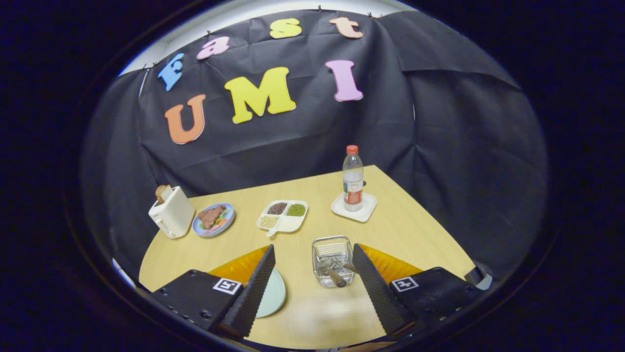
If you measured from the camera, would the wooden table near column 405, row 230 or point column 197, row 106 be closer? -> The wooden table near column 405, row 230
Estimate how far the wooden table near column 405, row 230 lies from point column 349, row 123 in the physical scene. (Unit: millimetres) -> Approx. 705 mm
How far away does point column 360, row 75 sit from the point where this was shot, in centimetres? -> Approx. 66.9 cm
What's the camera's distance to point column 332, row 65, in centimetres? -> Approx. 63.2 cm
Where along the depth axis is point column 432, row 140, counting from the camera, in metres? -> Approx. 0.695 m
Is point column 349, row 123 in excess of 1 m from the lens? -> No
